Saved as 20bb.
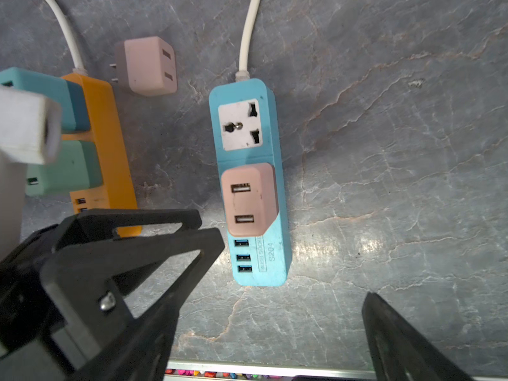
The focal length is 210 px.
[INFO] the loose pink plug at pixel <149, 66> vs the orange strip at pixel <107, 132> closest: loose pink plug
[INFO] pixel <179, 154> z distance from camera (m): 0.225
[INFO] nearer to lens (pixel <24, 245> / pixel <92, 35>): pixel <24, 245>
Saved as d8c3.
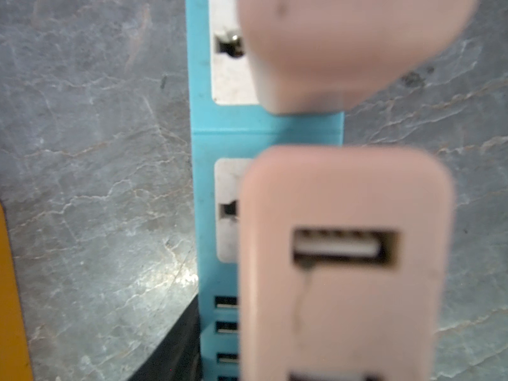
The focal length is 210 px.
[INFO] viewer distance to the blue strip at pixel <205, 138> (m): 0.067
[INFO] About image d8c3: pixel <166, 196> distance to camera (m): 0.109
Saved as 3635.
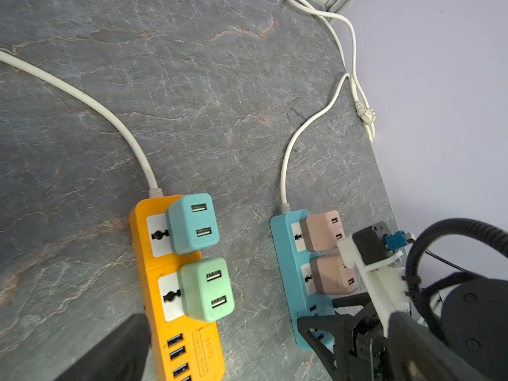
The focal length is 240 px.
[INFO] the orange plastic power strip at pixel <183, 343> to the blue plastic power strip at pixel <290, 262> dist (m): 0.145
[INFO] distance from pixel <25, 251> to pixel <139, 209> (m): 0.082
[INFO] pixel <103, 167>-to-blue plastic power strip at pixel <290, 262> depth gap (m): 0.066
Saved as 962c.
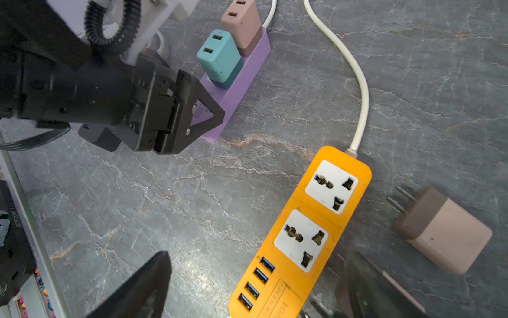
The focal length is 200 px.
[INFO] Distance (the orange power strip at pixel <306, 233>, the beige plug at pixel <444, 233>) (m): 0.099
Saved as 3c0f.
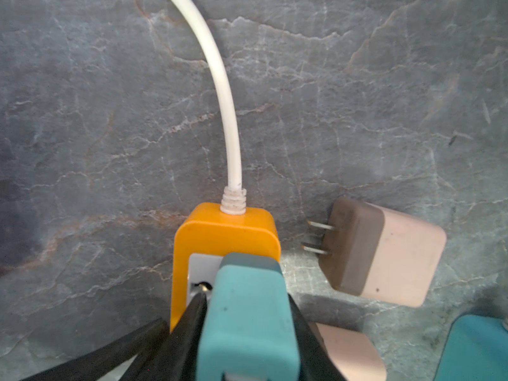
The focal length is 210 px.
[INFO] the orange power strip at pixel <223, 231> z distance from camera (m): 0.095
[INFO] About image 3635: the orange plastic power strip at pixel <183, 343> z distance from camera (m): 0.203
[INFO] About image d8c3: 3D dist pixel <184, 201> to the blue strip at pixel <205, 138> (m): 0.050
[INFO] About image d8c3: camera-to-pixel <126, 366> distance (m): 0.130
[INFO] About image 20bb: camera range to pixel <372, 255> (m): 0.184
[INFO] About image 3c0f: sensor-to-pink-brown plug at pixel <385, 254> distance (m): 0.103
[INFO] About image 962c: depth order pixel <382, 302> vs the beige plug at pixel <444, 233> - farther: beige plug at pixel <444, 233>
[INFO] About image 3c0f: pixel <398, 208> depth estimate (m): 0.128
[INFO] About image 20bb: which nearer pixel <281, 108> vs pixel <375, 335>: pixel <375, 335>
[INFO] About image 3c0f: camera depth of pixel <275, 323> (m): 0.061
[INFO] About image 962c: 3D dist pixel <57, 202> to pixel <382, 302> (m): 0.412
